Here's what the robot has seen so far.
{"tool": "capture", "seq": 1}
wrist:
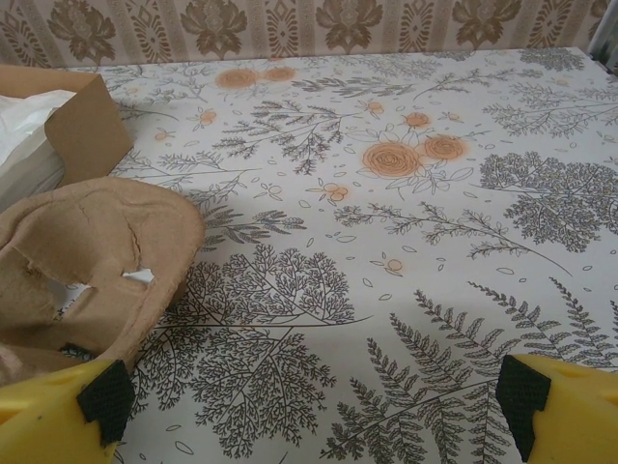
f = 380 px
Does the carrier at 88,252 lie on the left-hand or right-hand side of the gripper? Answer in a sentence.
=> Horizontally, the carrier at 88,252 is offset from the gripper to the left.
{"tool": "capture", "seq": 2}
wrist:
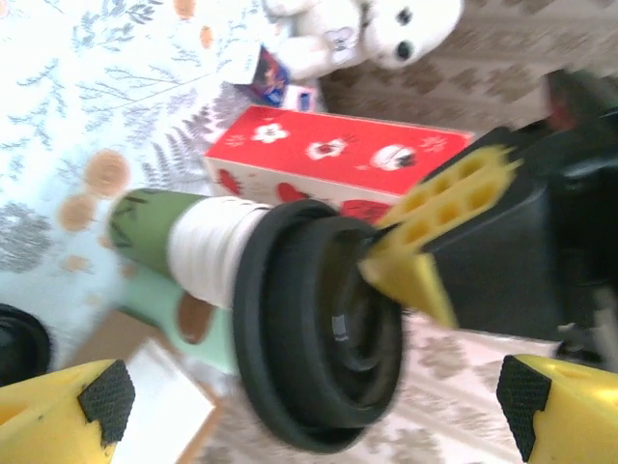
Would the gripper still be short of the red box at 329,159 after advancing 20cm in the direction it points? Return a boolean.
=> True
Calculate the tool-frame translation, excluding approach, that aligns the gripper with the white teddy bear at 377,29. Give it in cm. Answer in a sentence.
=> For a straight-on approach to the white teddy bear at 377,29, shift the end effector 8cm right and 10cm up.
